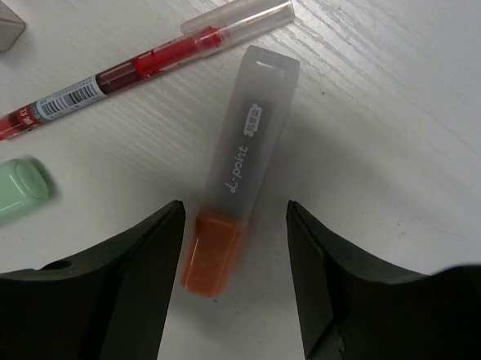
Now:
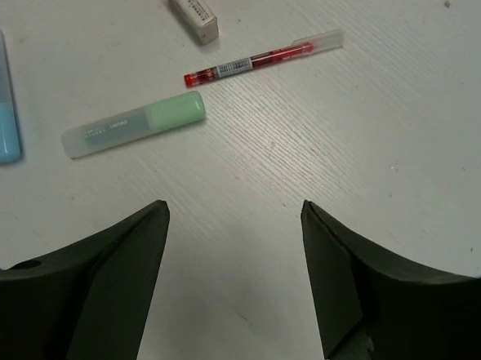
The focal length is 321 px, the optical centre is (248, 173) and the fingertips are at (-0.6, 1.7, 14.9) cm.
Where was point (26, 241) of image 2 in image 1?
out of view
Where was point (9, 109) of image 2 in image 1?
out of view
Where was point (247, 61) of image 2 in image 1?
[89, 87]
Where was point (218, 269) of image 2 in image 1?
out of view
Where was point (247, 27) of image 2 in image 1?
out of view
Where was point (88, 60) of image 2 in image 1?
out of view
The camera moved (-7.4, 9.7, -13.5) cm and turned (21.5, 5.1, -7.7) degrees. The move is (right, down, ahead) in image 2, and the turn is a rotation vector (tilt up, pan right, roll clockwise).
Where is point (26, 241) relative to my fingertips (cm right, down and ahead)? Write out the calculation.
In image 1: out of view, so can't triangulate
Depth by eye ≈ 26.0 cm
Right of the camera ≈ -18.3 cm
Down from the camera ≈ 5.5 cm
Offset = (right, down, depth) − fingertips = (-18.3, 5.5, 26.0) − (-0.6, 1.7, 14.9) = (-17.7, 3.8, 11.1) cm
Would closing now pinch that exact spot? no
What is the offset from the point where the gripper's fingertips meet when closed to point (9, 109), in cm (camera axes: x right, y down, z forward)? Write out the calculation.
In image 1: out of view, so can't triangulate
Depth by eye ≈ 25.6 cm
Right of the camera ≈ -19.4 cm
Down from the camera ≈ -5.2 cm
Offset = (right, down, depth) − fingertips = (-19.4, -5.2, 25.6) − (-0.6, 1.7, 14.9) = (-18.8, -6.9, 10.7) cm
Would closing now pinch that exact spot? no
